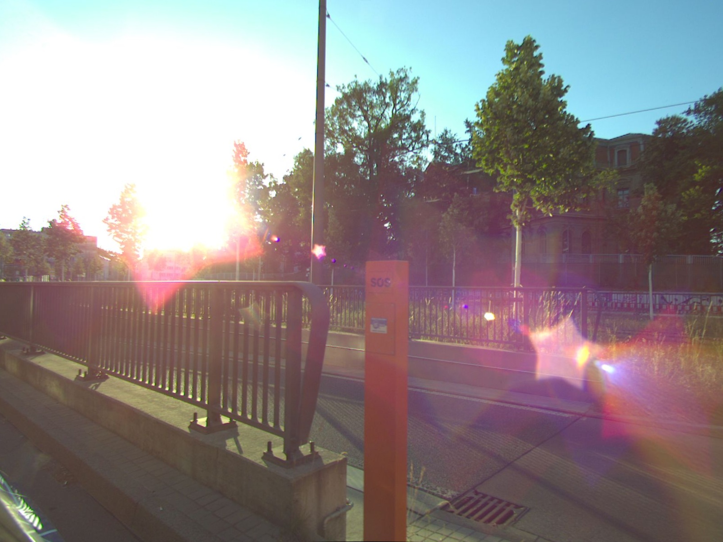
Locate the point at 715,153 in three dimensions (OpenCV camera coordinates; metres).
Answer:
(30.31, -9.73, 38.08)

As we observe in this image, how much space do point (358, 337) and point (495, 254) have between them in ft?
120

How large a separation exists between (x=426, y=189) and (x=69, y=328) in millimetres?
40186

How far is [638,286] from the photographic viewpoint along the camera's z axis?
32820 mm

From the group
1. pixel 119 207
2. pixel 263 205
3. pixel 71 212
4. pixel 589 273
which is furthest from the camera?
pixel 589 273

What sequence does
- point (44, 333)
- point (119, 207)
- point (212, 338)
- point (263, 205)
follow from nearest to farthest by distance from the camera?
1. point (44, 333)
2. point (212, 338)
3. point (263, 205)
4. point (119, 207)

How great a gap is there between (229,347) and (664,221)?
18.2m

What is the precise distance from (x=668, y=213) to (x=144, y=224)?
79.1 ft

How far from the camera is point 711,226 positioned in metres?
36.6

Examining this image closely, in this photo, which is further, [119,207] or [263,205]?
[119,207]

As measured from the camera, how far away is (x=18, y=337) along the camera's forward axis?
6.89m

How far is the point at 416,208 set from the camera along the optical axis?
39444mm

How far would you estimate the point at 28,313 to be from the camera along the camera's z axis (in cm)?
670

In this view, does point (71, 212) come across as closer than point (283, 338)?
No

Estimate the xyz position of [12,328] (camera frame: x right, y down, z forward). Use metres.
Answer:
(-5.66, 0.90, 7.40)

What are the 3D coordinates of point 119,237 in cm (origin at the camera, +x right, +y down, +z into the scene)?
(-1173, -158, 2207)

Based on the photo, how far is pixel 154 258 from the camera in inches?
2088

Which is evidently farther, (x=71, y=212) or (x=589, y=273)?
(x=589, y=273)

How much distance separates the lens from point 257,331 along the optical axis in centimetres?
1143

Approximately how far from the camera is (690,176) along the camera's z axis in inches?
1513

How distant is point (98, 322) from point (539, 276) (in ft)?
123

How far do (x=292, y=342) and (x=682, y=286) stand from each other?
1244 inches

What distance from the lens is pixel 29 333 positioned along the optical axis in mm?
6472
